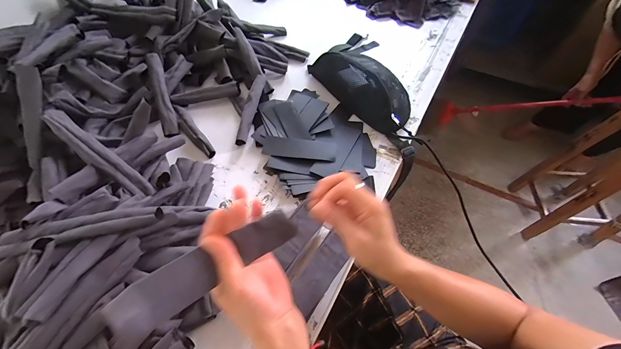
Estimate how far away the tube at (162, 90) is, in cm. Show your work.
Edges: (150, 53), (172, 136)
Physical span: about 19.3 cm
Span in the image = sqrt((172 - 150)^2 + (136 - 53)^2) = 86 px
Focal length: about 260 px
Distance = focal length * physical span / span in the image = 260 * 19.3 / 86 = 58.3 cm
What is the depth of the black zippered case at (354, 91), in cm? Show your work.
Edges: (321, 55), (404, 127)
Physical span: about 26.0 cm
Span in the image = sqrt((404 - 321)^2 + (127 - 55)^2) = 110 px
Distance = focal length * physical span / span in the image = 260 * 26.0 / 110 = 61.5 cm
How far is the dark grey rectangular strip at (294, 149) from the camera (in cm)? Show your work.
Edges: (262, 144), (336, 152)
Physical span: about 15.2 cm
Span in the image = sqrt((336 - 262)^2 + (152 - 144)^2) = 74 px
Distance = focal length * physical span / span in the image = 260 * 15.2 / 74 = 53.4 cm
